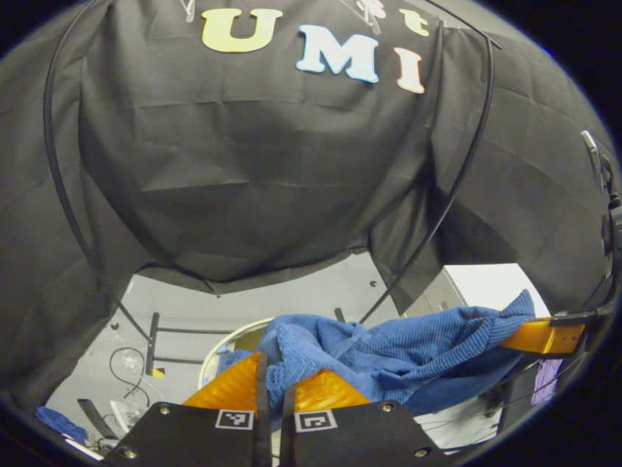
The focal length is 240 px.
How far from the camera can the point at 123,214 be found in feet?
2.394

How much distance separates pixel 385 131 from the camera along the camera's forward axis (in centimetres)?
94.1

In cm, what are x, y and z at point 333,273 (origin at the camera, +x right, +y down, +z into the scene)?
(12.7, 24.2, 125.0)

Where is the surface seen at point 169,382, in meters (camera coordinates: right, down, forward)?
(-0.499, 0.653, 0.600)

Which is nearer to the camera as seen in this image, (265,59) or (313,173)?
(265,59)

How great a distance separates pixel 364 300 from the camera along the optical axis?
1.151 metres

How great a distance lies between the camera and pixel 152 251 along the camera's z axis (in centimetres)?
87.1

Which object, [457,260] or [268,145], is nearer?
[268,145]

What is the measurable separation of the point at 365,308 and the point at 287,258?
0.491 meters

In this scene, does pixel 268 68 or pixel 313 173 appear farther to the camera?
pixel 313 173

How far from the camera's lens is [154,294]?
850 millimetres

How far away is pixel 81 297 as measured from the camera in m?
0.566

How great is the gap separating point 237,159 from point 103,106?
0.589 m

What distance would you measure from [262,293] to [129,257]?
653mm

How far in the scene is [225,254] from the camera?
0.989m

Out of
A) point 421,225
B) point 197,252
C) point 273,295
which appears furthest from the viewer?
point 421,225

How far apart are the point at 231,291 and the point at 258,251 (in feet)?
0.801

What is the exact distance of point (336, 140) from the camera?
87.2 centimetres

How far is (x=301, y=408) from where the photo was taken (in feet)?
0.207

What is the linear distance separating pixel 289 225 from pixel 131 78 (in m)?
0.952

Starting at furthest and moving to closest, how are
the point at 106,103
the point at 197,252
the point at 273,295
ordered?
the point at 273,295, the point at 197,252, the point at 106,103

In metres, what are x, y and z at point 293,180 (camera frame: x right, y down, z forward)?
(-0.063, -0.235, 0.907)

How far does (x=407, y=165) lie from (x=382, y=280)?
0.727m
